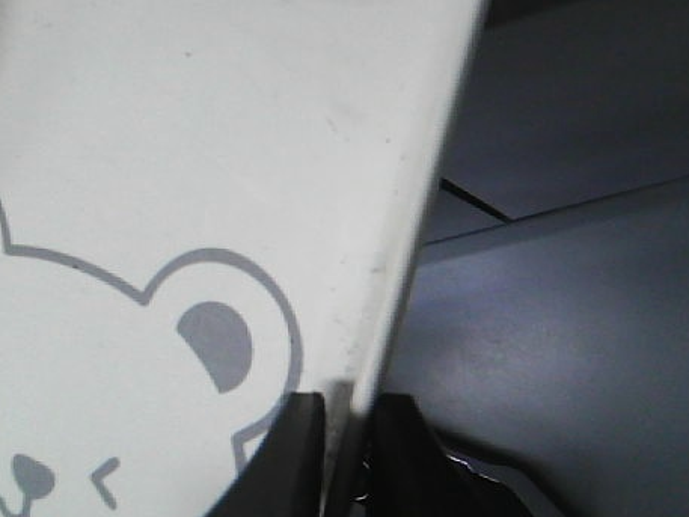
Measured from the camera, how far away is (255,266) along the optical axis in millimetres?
149

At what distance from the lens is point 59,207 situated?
0.17 meters

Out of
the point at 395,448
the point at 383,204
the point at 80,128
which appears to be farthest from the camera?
the point at 80,128

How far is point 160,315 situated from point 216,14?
2.47 inches

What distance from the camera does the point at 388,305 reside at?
0.424 feet

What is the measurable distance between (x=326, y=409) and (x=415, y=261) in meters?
0.03

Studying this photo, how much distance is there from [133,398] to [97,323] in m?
0.02

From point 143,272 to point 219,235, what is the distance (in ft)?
0.07

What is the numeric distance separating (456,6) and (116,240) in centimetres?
8.6

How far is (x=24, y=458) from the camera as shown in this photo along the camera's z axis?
0.17 metres

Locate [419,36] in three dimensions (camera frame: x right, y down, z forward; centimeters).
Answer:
(1.4, -4.0, 13.5)

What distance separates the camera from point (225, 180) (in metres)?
0.15

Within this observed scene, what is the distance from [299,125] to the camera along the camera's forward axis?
0.475ft

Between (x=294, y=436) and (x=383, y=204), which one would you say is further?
(x=383, y=204)

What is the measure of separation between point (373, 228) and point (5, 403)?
0.10m

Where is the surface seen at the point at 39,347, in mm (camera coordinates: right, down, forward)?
(-69, 20, 171)

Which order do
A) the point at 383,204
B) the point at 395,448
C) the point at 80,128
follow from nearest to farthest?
the point at 395,448 → the point at 383,204 → the point at 80,128

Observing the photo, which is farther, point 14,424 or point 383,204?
point 14,424

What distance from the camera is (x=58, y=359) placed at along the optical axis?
169 mm

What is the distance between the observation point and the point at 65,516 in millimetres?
166

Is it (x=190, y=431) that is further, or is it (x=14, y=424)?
(x=14, y=424)

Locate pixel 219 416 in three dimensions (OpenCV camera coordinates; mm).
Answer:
(-25, 32, 151)

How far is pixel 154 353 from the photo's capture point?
0.16m
